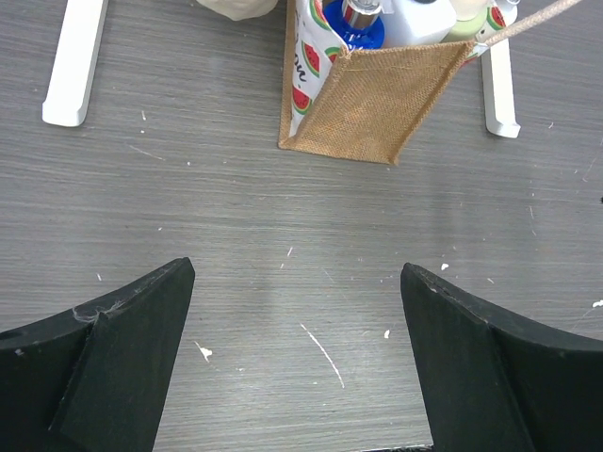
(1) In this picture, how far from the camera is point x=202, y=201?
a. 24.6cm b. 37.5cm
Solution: b. 37.5cm
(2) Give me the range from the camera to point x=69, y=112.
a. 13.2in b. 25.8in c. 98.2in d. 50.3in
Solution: a. 13.2in
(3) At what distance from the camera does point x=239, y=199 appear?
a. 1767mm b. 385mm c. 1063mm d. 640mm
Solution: b. 385mm
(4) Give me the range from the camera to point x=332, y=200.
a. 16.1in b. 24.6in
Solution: a. 16.1in
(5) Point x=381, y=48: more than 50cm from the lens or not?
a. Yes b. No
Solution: b. No
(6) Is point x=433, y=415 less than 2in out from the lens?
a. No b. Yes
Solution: a. No
